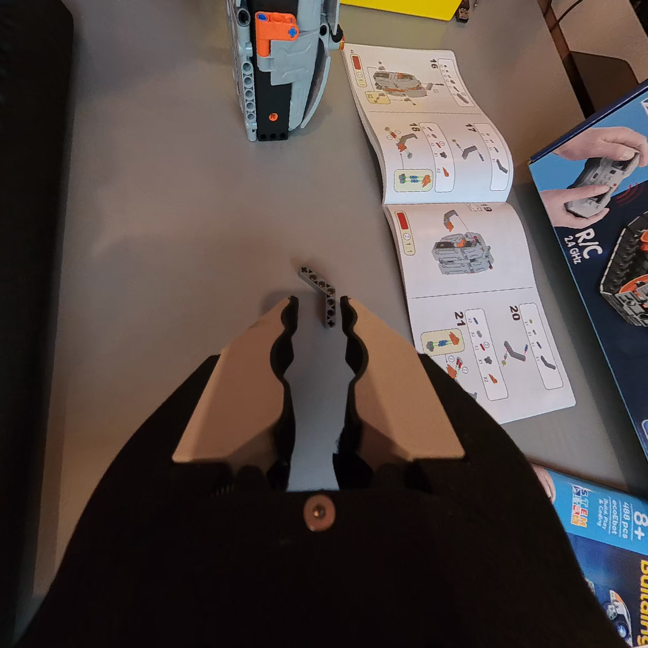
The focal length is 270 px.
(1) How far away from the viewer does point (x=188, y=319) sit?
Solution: Close to 17.8 cm.
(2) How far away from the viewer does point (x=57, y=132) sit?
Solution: Close to 18.3 cm.
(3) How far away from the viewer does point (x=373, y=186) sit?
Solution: Close to 23.2 cm.
